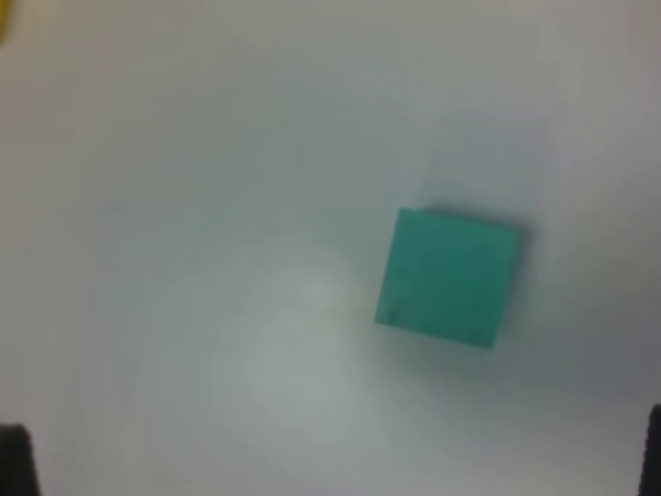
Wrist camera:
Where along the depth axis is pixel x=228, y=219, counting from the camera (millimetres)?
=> About 311 mm
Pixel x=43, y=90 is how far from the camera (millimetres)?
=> About 334 mm
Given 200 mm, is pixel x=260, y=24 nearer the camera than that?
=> No
